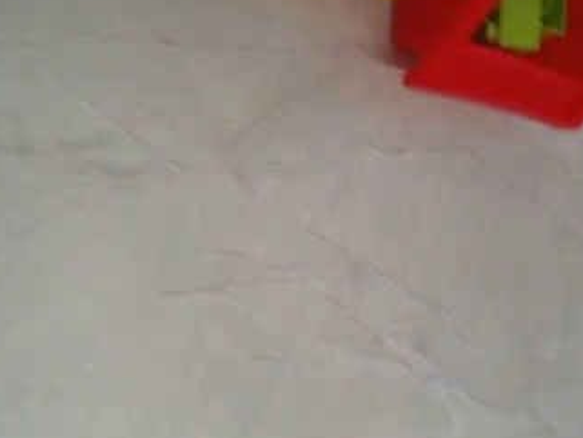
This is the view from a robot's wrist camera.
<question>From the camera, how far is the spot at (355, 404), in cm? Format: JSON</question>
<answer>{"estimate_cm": 33.7}</answer>
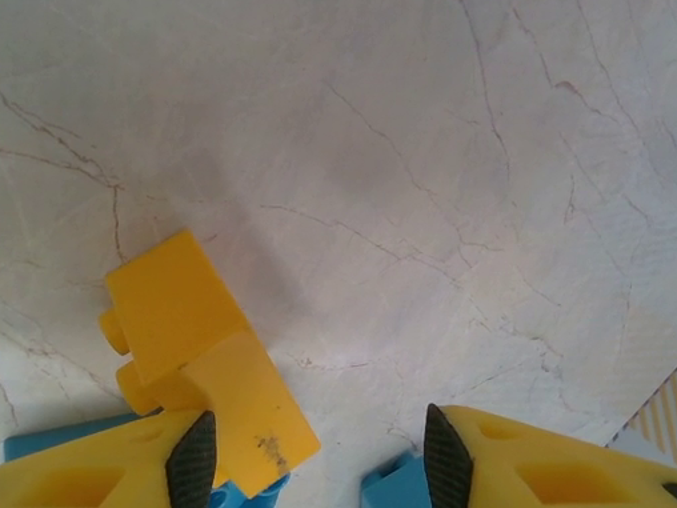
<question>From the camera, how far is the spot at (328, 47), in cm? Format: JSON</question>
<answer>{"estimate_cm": 10.1}</answer>
